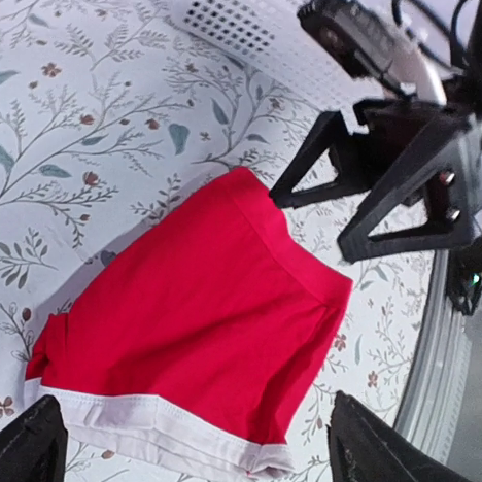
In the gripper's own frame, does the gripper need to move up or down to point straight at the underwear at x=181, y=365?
Down.
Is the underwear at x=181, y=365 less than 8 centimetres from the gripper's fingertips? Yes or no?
No.
